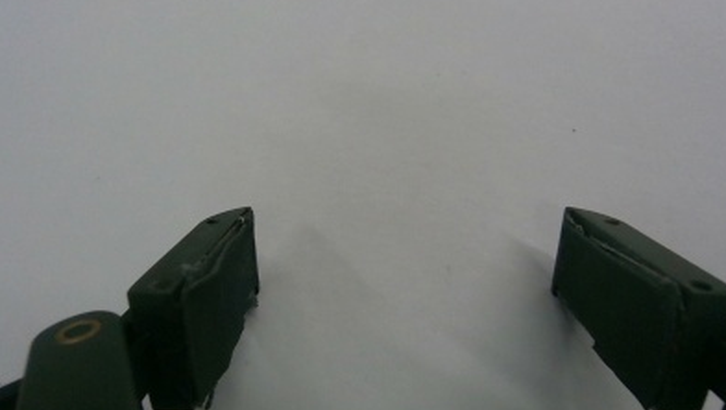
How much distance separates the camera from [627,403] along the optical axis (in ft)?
0.307

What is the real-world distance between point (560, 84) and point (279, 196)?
0.351ft

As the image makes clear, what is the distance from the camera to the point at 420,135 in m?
0.133

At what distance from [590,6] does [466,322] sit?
5.74 inches

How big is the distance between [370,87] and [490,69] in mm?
46

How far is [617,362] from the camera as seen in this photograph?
70 mm

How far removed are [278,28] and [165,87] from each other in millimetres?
49

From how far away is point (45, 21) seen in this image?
0.165 m

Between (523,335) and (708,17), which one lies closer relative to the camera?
(523,335)

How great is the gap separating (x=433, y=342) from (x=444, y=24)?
12.3cm

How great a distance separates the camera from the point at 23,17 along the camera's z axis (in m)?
0.166

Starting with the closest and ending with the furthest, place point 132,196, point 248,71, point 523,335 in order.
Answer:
point 523,335
point 132,196
point 248,71

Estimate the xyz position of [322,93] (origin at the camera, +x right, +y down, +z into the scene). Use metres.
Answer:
(-0.014, -0.040, 0.143)

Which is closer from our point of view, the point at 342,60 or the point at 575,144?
the point at 575,144

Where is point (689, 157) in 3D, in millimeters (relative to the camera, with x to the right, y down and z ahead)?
(106, -15, 127)

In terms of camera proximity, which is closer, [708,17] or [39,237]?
[39,237]

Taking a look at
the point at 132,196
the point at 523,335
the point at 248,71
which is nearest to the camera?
the point at 523,335

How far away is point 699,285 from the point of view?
0.060 metres

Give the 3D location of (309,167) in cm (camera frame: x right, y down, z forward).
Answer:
(-1.7, -1.2, 12.8)

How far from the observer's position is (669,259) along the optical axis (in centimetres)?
6.7

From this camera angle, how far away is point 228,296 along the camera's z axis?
7.5cm

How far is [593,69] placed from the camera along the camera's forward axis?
0.147m

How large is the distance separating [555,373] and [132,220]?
124mm
